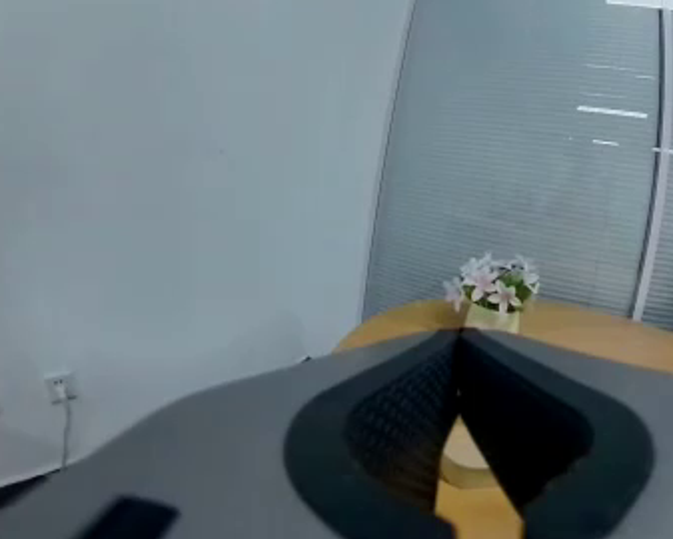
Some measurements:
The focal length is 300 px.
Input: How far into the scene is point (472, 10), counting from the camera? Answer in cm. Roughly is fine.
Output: Point (472, 10) sits about 83 centimetres away.
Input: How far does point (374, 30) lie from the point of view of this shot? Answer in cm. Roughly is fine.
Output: About 109 centimetres.
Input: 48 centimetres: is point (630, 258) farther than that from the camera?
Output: yes
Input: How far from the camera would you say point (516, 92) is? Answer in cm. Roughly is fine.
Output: 81 centimetres from the camera.
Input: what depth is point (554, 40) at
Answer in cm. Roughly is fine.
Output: Somewhere near 67 centimetres.
